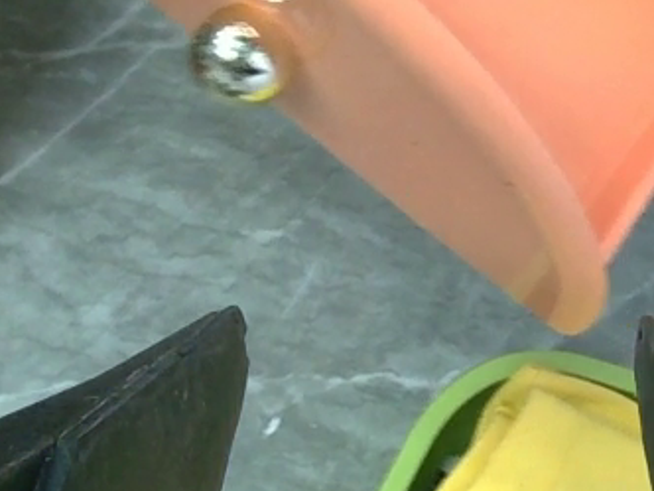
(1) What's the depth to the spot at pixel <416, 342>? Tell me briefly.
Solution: I'd estimate 0.398m.
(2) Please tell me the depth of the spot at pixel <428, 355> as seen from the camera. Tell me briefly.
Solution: It's roughly 0.397m from the lens.
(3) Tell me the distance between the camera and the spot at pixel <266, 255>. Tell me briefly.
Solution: Approximately 0.397m.
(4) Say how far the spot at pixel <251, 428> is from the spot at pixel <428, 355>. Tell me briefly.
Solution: Approximately 0.085m.
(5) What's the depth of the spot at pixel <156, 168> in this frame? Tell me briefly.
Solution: Estimated at 0.398m.
